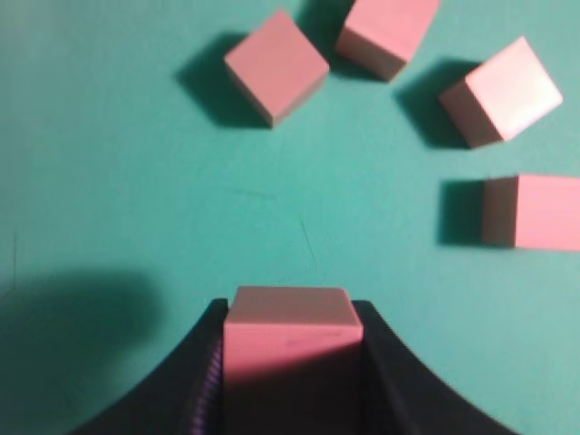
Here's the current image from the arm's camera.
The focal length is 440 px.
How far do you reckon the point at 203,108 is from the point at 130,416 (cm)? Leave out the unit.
15.4
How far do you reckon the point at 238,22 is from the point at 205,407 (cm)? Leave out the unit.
17.0
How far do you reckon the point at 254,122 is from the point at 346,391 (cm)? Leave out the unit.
13.5
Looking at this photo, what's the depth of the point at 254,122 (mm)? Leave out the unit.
205
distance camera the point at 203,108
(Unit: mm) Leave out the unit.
203
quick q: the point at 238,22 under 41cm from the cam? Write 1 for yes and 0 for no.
1
